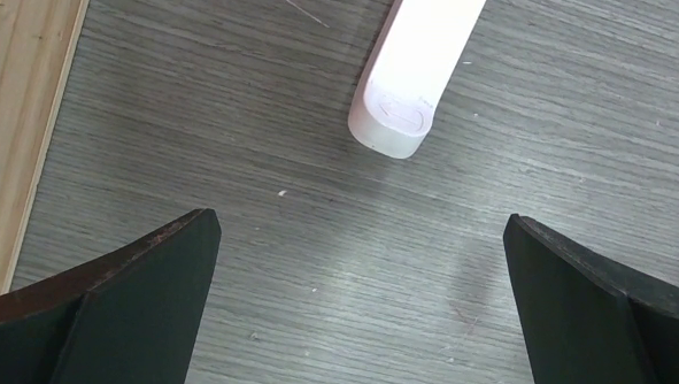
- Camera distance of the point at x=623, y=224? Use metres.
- approx. 0.221 metres
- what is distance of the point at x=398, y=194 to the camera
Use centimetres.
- approx. 21.3 centimetres
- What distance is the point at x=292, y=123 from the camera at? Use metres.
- approx. 0.205 metres
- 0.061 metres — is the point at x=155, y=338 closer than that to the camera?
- no
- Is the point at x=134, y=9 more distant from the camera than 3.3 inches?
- yes
